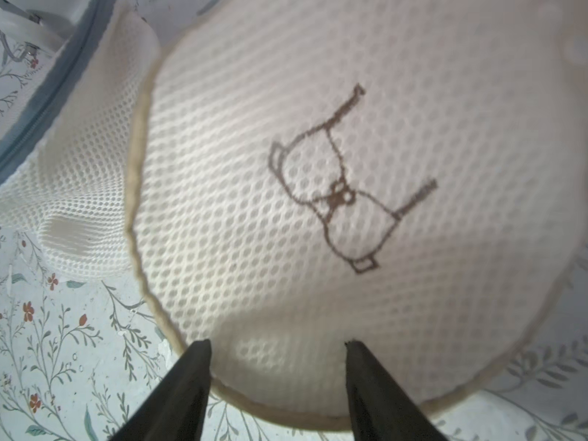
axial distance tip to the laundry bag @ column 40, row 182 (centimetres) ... 6.1
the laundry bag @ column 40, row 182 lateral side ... left
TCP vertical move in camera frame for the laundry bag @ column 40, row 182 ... up
